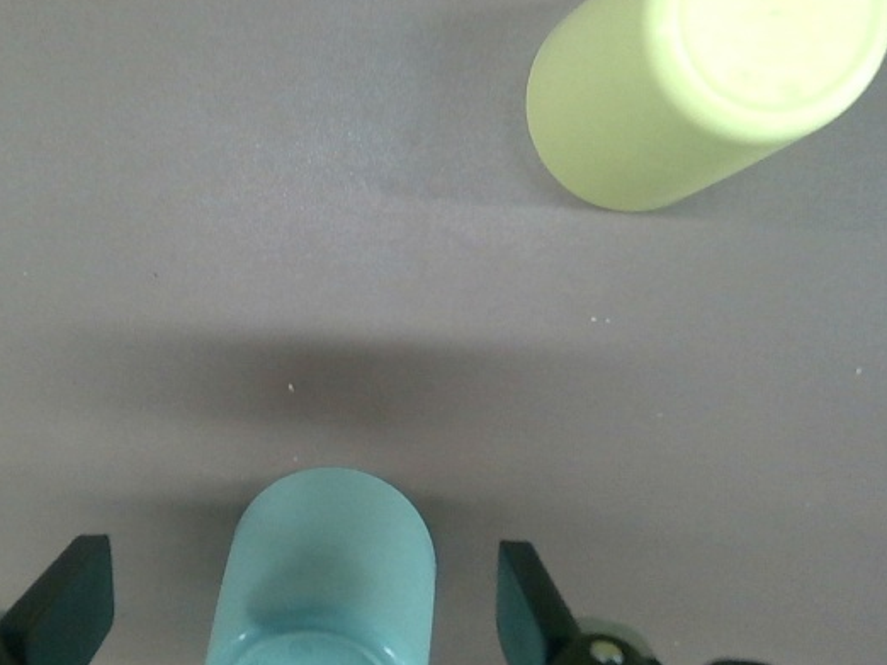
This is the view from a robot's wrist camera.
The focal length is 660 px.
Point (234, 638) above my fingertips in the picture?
No.
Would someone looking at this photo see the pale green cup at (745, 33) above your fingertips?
Yes.
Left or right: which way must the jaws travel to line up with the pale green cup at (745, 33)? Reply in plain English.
Aligning the TCP with the pale green cup at (745, 33) requires a shift to the right.
